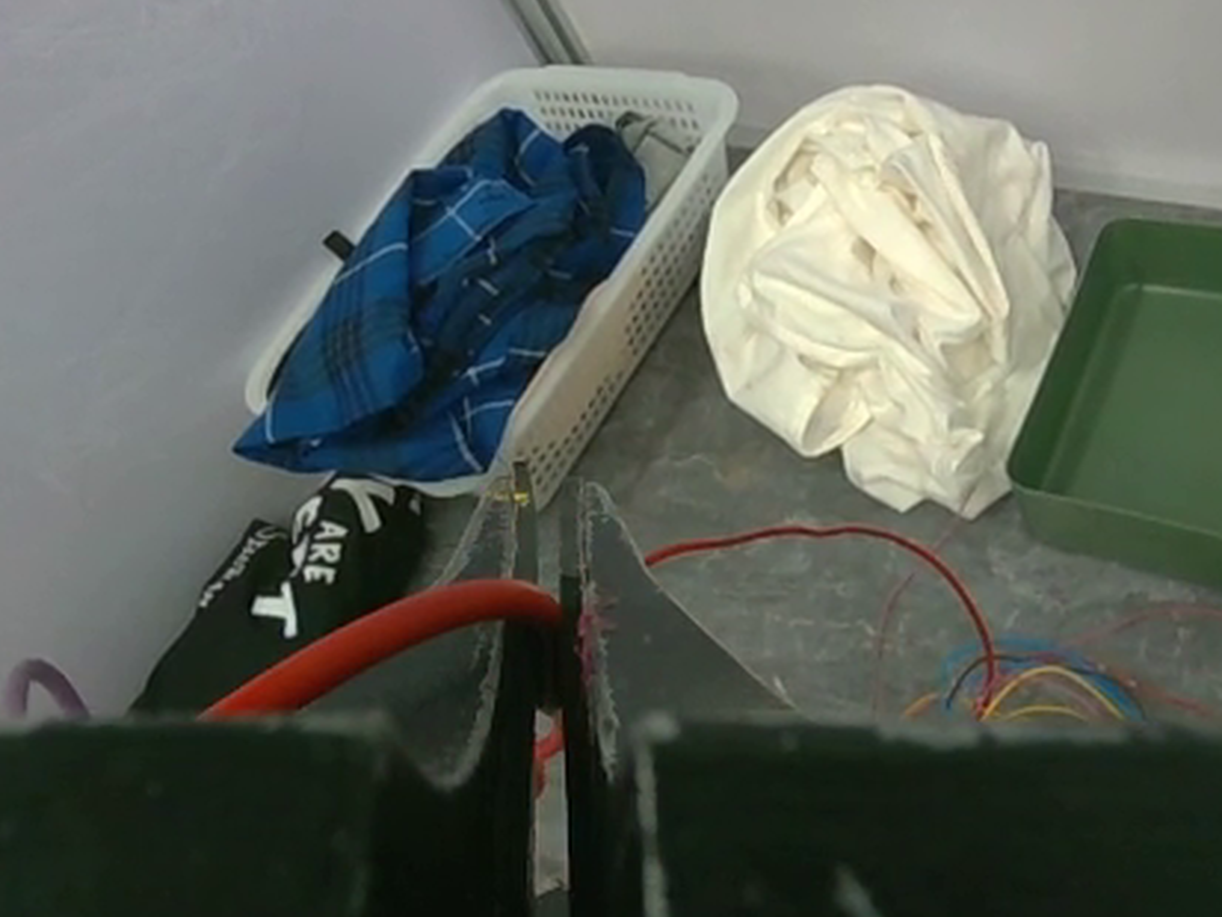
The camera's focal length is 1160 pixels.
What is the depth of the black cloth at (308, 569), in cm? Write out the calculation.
Actual span ≈ 20.1 cm
Opposite edges: (165, 652), (420, 506)
Span in pixels = √((420 - 165)² + (652 - 506)²) = 294 px
Depth = focal length · actual span / span in pixels = 1160 · 20.1 / 294 = 79.3 cm
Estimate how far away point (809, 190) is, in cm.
72.3
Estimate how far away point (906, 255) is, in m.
0.66
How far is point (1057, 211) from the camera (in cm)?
74.0
